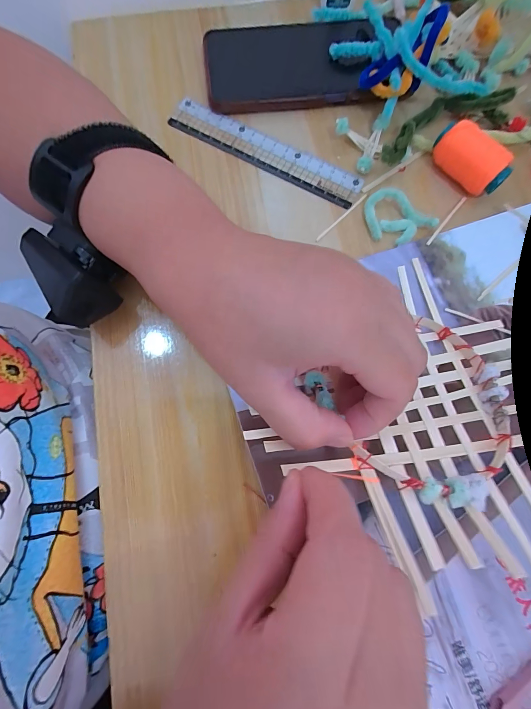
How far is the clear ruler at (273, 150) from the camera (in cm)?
24.8
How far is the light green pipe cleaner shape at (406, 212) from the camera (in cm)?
22.9
